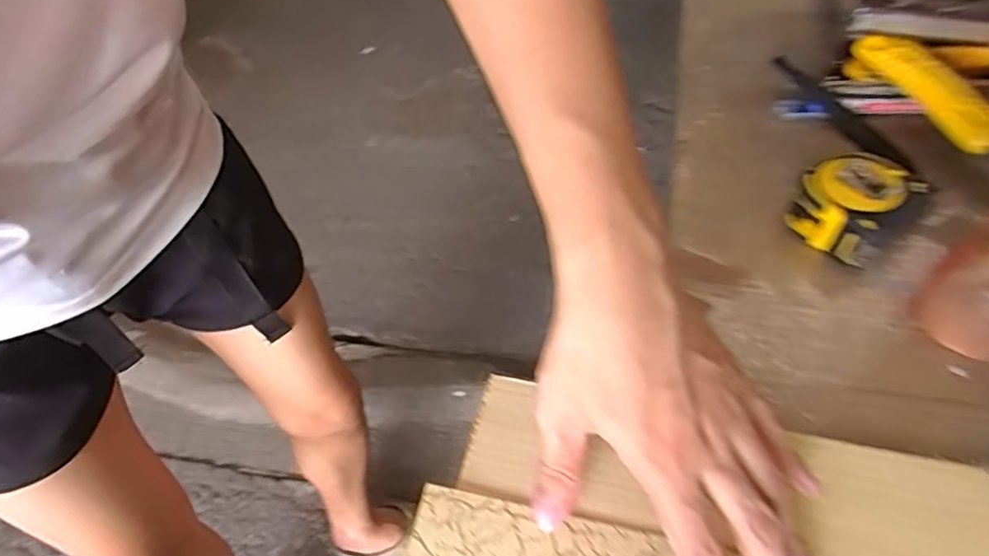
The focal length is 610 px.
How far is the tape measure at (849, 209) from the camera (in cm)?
38.8
